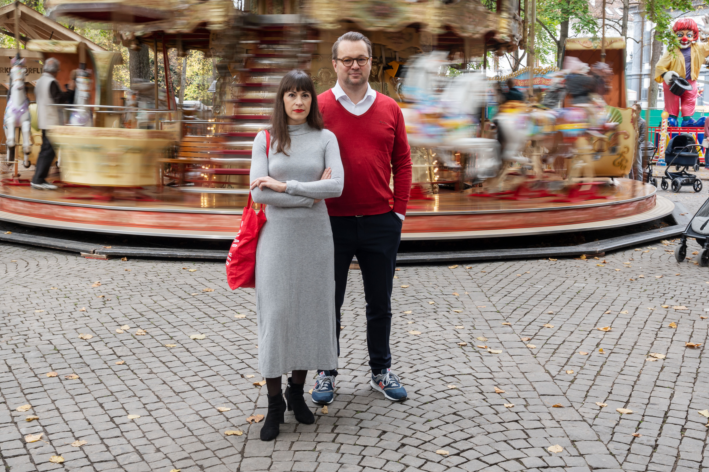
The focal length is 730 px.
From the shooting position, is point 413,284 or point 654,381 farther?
point 413,284

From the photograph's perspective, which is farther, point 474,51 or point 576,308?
point 474,51

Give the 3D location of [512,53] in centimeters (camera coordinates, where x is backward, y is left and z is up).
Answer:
(-1900, -411, 475)

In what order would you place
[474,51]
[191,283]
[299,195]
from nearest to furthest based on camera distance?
[299,195] < [191,283] < [474,51]

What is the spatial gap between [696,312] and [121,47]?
56.3ft

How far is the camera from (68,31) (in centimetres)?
2330

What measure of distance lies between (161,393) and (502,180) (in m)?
7.61

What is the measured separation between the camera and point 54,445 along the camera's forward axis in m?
3.87

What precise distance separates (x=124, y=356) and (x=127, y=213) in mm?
4397

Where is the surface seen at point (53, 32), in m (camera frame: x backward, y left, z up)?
(-23.11, 9.65, 6.51)

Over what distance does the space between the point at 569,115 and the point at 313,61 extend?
13.5ft

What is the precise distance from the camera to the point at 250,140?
11.0 meters

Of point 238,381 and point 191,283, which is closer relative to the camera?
point 238,381

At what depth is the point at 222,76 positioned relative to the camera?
12.6 m

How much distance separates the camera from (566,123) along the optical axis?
1073 centimetres

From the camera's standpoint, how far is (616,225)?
10287mm

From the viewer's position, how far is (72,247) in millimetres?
9158

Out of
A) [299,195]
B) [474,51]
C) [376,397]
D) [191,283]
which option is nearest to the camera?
[299,195]

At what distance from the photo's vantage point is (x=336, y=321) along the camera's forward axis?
4.19 meters

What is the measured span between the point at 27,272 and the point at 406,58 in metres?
7.61

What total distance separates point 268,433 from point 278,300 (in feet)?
2.38

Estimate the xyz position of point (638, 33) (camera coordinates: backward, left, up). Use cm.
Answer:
(-5767, -2244, 1603)

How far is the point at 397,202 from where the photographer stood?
4281 millimetres
